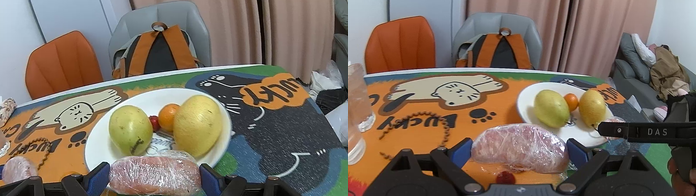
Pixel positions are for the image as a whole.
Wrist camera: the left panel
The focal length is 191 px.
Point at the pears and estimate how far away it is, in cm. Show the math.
Position in the image: (130, 129)
Opposite edges: (108, 131), (153, 129)
Size in the image = sqrt((153 - 108)^2 + (131 - 129)^2) = 45 px
True size ≈ 6.1 cm
Depth = focal length * true size / size in the image = 191 * 6.1 / 45 = 25.9 cm
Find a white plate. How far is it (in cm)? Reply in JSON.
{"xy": [225, 118], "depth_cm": 24.0}
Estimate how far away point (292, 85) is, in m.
0.317
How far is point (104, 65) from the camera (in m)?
1.130
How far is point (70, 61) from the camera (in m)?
1.020
